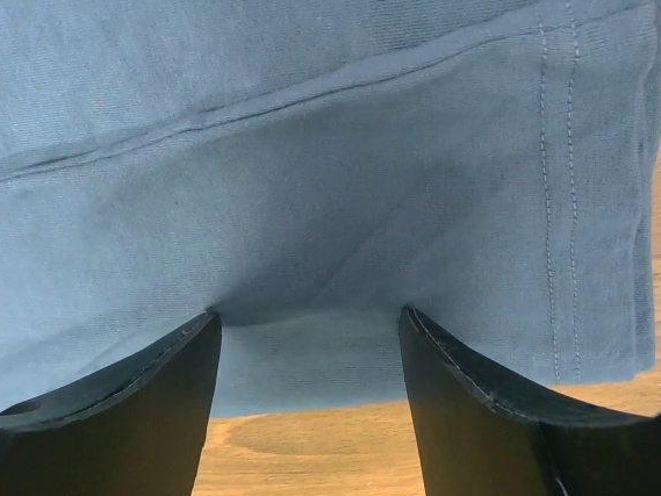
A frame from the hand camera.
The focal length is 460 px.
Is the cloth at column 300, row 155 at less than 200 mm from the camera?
Yes
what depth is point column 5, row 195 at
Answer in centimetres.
14.3 cm
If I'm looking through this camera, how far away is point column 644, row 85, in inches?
4.5 in
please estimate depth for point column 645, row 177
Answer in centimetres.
12.5 cm
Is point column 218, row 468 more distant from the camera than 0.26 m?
No
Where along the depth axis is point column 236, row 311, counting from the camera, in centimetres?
15.5 cm
